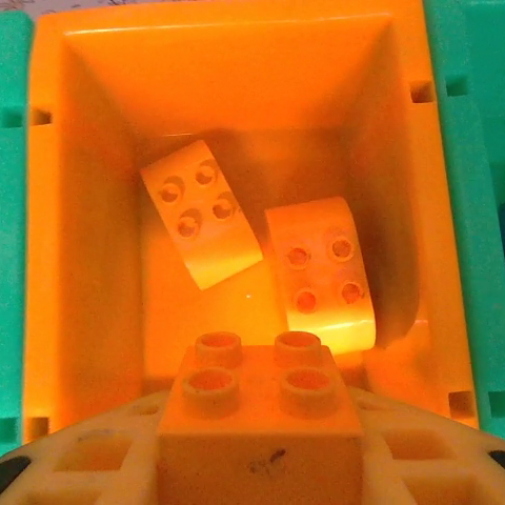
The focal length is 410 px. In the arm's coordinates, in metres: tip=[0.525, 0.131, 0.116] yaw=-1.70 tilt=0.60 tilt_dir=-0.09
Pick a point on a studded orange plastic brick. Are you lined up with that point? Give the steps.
Studded orange plastic brick: at (255, 406)
Where the gripper would land if lowered vertically: (257, 408)
Offset right in the picture ≈ 0.000 m
Offset up in the picture ≈ 0.006 m
Picture right, in the arm's axes = (cos(yaw), sin(yaw)) = (cos(-1.70), sin(-1.70)) = (-0.129, -0.992)
Picture up, in the arm's axes = (-sin(yaw), cos(yaw)) = (0.992, -0.129)
Move = offset right × picture right + offset up × picture up = 0.000 × (-0.129, -0.992) + 0.006 × (0.992, -0.129) = (0.006, -0.001) m
Goal = tip + move = (0.525, 0.131) + (0.006, -0.001) = (0.531, 0.130) m
Distance to move = √(0.006² + (-0.001)²) = 0.006 m
Lined up (within 0.02 m)? 0.006 < 0.02, so yes
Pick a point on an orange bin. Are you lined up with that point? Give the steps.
Orange bin: at (81, 210)
Where the gripper would land if lowered vertically: (257, 408)
Offset right in the picture ≈ -0.056 m
Offset up in the picture ≈ 0.055 m
Picture right, in the arm's axes = (cos(yaw), sin(yaw)) = (cos(-1.70), sin(-1.70)) = (-0.129, -0.992)
Picture up, in the arm's axes = (-sin(yaw), cos(yaw)) = (0.992, -0.129)
Move = offset right × picture right + offset up × picture up = -0.056 × (-0.129, -0.992) + 0.055 × (0.992, -0.129) = (0.062, 0.048) m
Goal = tip + move = (0.525, 0.131) + (0.062, 0.048) = (0.587, 0.179) m
Distance to move = √(0.062² + 0.048²) = 0.078 m
Lined up (within 0.02 m)? 0.078 ≥ 0.02, so no
